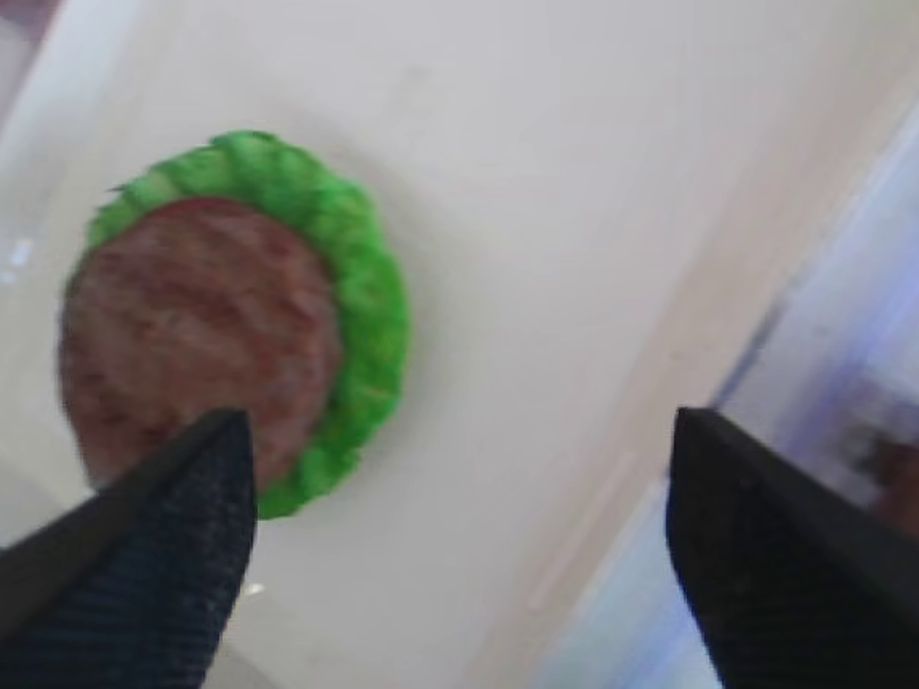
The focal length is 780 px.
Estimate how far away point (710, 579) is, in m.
0.10
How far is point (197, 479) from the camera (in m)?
0.10
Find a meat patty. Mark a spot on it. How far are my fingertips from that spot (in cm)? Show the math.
Where the fingertips would meet: at (459, 458), depth: about 12.2 cm
Meat patty: at (199, 311), depth: about 23.6 cm
Forward = object depth - fingertip depth = 23.6 - 12.2 = 11.4 cm
Right of the fingertips: about -7.9 cm
Down from the fingertips: about -2.1 cm
Distance = sqrt(forward^2 + right^2 + down^2) = sqrt(11.4^2 + (-7.9)^2 + (-2.1)^2) = 14.0 cm
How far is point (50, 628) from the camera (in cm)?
6.5
